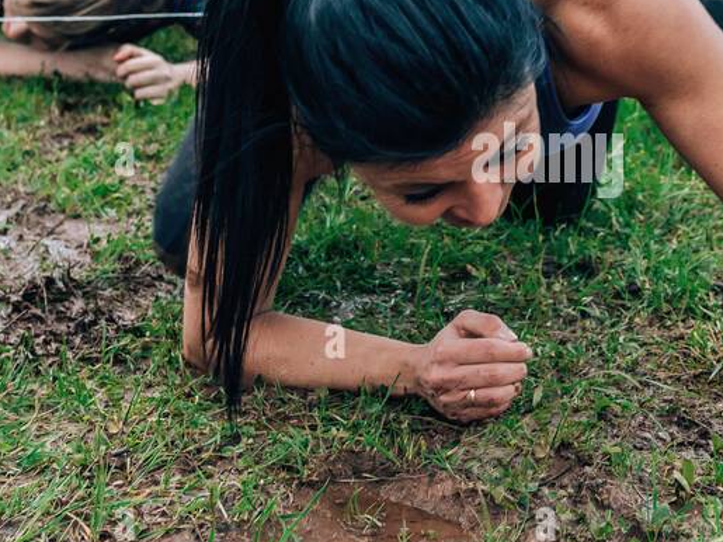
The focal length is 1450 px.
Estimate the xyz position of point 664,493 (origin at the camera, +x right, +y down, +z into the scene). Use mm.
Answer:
(452, 334, 2135)

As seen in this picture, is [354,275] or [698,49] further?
[354,275]

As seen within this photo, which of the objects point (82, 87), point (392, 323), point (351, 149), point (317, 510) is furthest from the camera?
point (82, 87)

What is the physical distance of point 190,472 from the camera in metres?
2.27

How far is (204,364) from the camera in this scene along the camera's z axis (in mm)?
2506

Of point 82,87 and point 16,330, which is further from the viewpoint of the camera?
point 82,87

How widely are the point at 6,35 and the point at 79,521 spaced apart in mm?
2215

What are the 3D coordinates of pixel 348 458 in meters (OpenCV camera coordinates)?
(-0.02, 0.29, 2.27)

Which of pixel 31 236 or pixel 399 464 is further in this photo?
pixel 31 236

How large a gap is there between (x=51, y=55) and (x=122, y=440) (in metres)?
1.94

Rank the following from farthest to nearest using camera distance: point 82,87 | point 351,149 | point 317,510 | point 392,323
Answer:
1. point 82,87
2. point 392,323
3. point 317,510
4. point 351,149

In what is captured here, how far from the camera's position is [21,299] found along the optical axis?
2.85 m

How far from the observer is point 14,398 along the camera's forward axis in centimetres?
251

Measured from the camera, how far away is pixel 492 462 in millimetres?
2235

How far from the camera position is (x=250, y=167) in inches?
83.0

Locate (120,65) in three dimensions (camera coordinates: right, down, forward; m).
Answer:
(-0.63, -0.54, 3.91)

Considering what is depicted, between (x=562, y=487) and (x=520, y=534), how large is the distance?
146mm

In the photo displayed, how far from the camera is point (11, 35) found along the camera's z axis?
13.0 feet

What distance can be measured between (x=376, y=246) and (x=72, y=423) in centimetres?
79

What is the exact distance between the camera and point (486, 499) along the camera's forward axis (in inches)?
84.5

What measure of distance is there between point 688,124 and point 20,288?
1.44m

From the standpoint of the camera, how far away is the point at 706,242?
9.70 feet

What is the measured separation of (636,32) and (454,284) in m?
1.00
